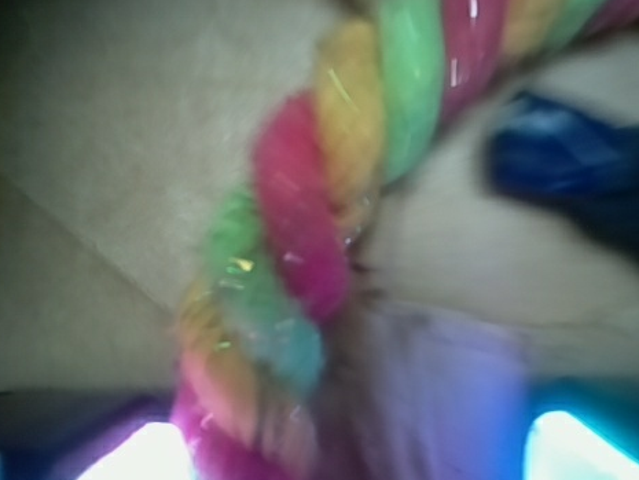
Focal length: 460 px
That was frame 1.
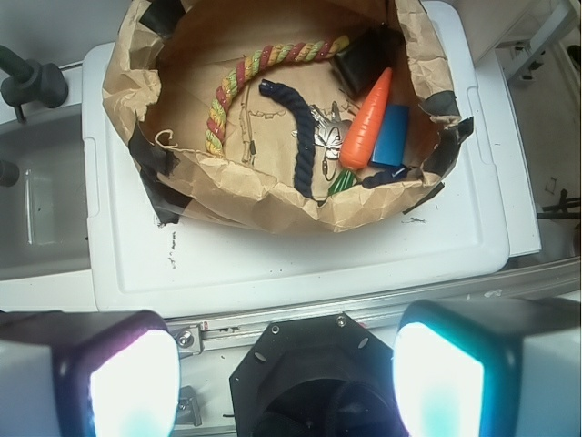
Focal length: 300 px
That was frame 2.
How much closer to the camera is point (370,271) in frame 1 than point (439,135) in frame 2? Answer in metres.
0.120 meters

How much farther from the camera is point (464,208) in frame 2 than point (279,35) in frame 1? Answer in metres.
0.213 meters

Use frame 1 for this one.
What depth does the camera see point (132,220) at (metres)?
0.081 meters

